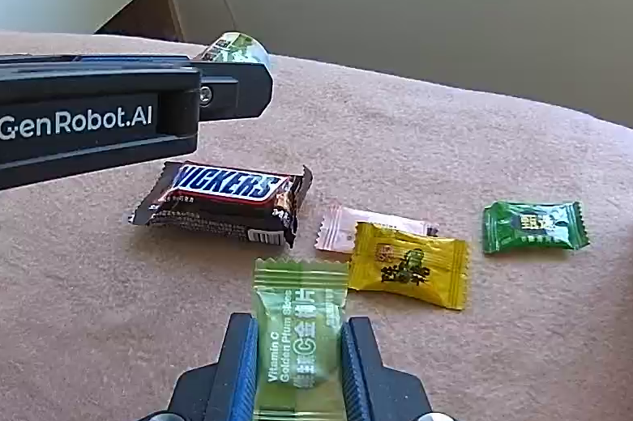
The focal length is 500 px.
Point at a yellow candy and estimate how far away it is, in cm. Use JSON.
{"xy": [408, 264], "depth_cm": 18.6}
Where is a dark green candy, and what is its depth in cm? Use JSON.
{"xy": [533, 227], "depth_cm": 19.3}
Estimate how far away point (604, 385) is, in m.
0.151
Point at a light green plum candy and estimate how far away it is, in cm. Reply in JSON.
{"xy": [298, 341], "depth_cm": 11.6}
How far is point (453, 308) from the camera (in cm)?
18.2
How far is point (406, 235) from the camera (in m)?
0.192
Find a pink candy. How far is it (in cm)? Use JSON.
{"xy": [338, 227], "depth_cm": 20.9}
